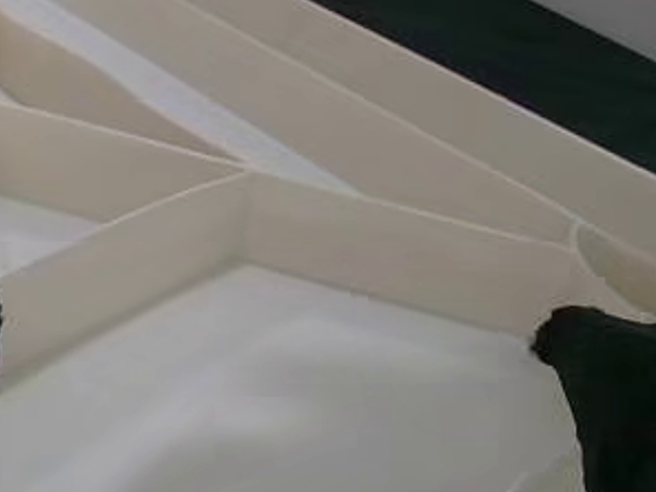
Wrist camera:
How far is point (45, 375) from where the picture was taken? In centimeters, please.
Somewhere near 20.8 cm.

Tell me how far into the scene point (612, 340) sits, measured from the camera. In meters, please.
Looks like 0.097 m.

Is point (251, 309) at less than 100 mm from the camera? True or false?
False

